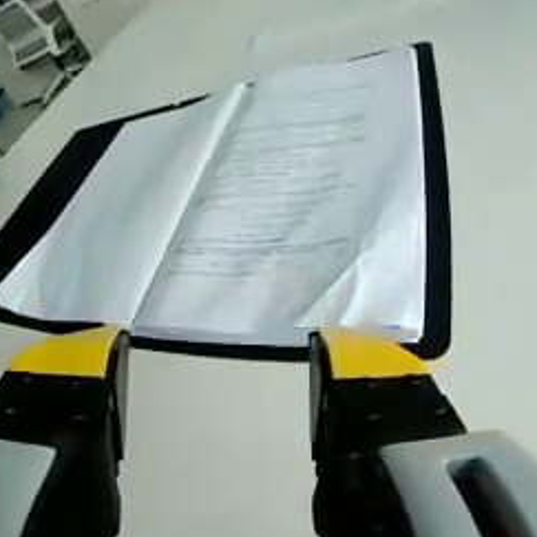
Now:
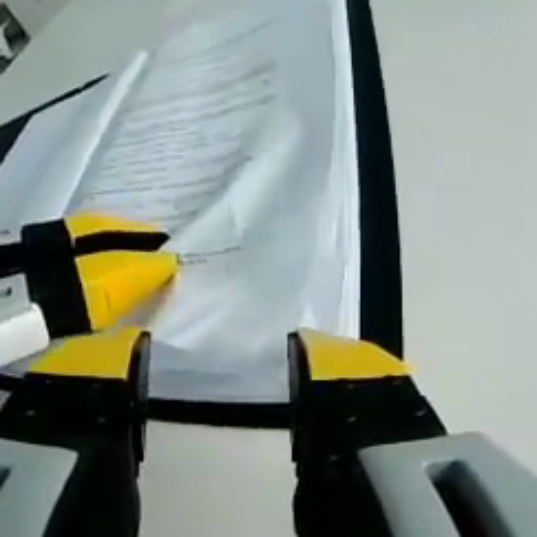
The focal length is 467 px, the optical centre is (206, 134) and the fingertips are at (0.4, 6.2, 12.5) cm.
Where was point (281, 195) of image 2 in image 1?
[372, 213]
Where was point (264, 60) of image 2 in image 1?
[353, 108]
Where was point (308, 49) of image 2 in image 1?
[389, 105]
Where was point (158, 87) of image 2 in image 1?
[261, 116]
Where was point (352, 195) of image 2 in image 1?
[422, 222]
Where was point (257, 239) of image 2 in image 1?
[354, 250]
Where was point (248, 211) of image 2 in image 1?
[348, 222]
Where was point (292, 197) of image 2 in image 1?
[380, 215]
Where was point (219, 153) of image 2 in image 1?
[321, 174]
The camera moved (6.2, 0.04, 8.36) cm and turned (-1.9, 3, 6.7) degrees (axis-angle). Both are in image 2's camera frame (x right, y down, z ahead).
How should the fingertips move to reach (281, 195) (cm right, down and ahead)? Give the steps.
Same point in image 1: (372, 213)
Lens distortion: too large to triangulate
Estimated depth ≈ 19.9 cm
Right of the camera = (x - centre x) × depth / focal length = (281 - 206) × 19.9 / 467 = 3.2 cm
Down from the camera = (y - centre y) × depth / focal length = (195 - 134) × 19.9 / 467 = 2.6 cm
Offset = (right, down, depth) - fingertips = (3.2, 2.6, 19.9) - (0.4, 6.2, 12.5) = (2.8, -3.6, 7.4) cm
Would closing now pinch that exact spot? no
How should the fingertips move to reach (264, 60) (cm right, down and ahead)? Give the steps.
Same point in image 1: (353, 108)
Lens distortion: too large to triangulate
Estimated depth ≈ 30.1 cm
Right of the camera = (x - centre x) × depth / focal length = (264 - 206) × 30.1 / 467 = 3.7 cm
Down from the camera = (y - centre y) × depth / focal length = (60 - 134) × 30.1 / 467 = -4.8 cm
Offset = (right, down, depth) - fingertips = (3.7, -4.8, 30.1) - (0.4, 6.2, 12.5) = (3.3, -11.0, 17.6) cm
Would closing now pinch that exact spot? no
